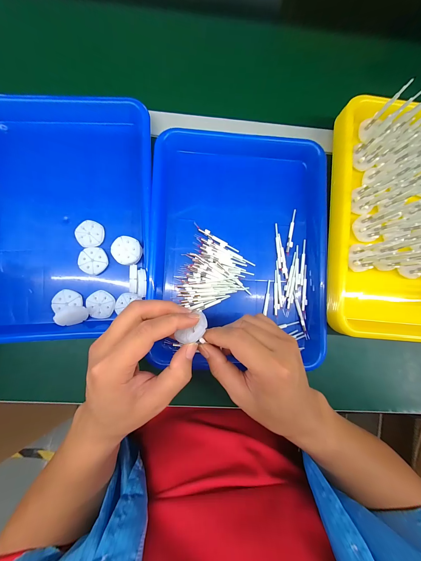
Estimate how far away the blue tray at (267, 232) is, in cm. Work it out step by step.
Edges: (304, 140), (305, 369)
True size ≈ 32.9 cm
Size in pixels = √((305 - 304)² + (369 - 140)²) = 229 px
Focal length ≈ 220 px
Depth = focal length · true size / size in pixels = 220 · 32.9 / 229 = 31.6 cm
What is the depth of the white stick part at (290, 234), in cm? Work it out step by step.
Edges: (293, 211), (289, 252)
True size ≈ 6.2 cm
Size in pixels = √((293 - 289)² + (252 - 211)²) = 41 px
Depth = focal length · true size / size in pixels = 220 · 6.2 / 41 = 33.3 cm
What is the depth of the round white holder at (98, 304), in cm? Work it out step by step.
Edges: (85, 304), (115, 304)
True size ≈ 4.2 cm
Size in pixels = 115 - 85 = 30 px
Depth = focal length · true size / size in pixels = 220 · 4.2 / 30 = 30.8 cm
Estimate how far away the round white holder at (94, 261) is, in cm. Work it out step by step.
Edges: (77, 261), (108, 261)
True size ≈ 4.4 cm
Size in pixels = 108 - 77 = 31 px
Depth = focal length · true size / size in pixels = 220 · 4.4 / 31 = 31.2 cm
